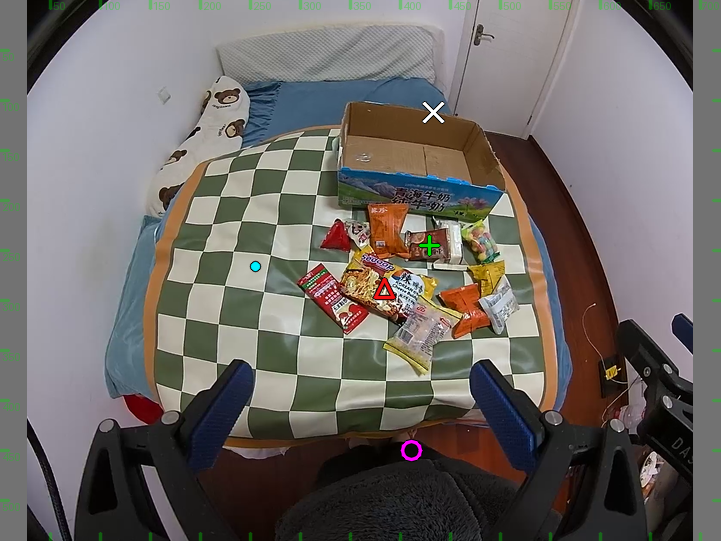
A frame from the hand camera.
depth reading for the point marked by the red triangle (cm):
46
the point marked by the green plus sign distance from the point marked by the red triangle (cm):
12
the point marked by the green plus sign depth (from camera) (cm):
49
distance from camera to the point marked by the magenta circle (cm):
61
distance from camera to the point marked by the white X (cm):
53
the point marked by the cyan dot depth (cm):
47
